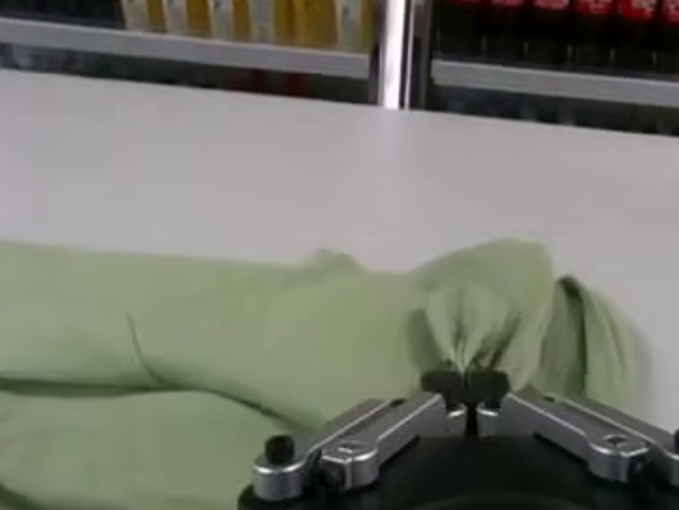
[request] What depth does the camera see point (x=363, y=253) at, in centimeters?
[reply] 34.6 centimeters
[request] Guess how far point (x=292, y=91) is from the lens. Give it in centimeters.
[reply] 130.3 centimeters
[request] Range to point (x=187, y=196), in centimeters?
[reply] 40.3 centimeters
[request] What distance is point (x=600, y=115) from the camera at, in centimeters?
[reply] 122.3 centimeters
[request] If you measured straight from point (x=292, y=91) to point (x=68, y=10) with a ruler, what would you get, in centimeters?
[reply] 40.3 centimeters
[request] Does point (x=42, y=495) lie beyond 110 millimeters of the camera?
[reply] Yes
